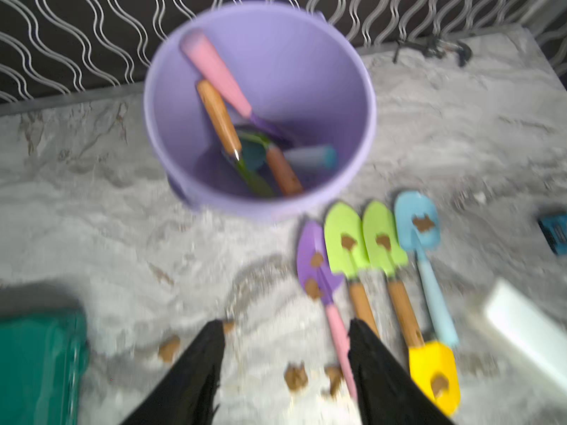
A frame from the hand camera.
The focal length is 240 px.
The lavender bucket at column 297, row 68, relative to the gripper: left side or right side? Right.
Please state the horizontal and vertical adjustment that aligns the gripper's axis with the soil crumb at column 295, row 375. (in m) Right: 0.008 m, then down: 0.242 m.
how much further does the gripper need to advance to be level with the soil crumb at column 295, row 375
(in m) 0.118 m.
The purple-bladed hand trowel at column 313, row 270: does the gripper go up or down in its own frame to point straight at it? Down.
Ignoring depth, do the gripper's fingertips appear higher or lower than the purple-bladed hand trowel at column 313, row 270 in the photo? Lower.
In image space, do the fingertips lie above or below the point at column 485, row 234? Below.
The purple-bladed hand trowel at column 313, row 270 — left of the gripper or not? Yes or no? No.
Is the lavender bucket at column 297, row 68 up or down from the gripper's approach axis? Up.
